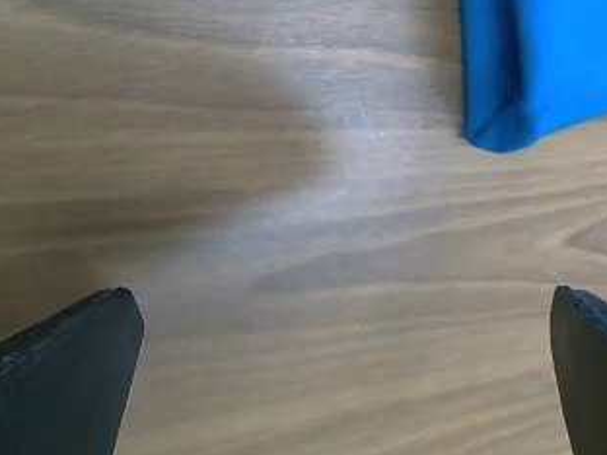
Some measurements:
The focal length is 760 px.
which is nearer, the spot at pixel (x=528, y=409) or the spot at pixel (x=407, y=170)
The spot at pixel (x=407, y=170).
How far off is the spot at pixel (x=582, y=247) from whoever took this picture? Round it.
Around 22 centimetres.
Is the spot at pixel (x=606, y=417) in front of the spot at pixel (x=37, y=49), as seen from the camera?
Yes.
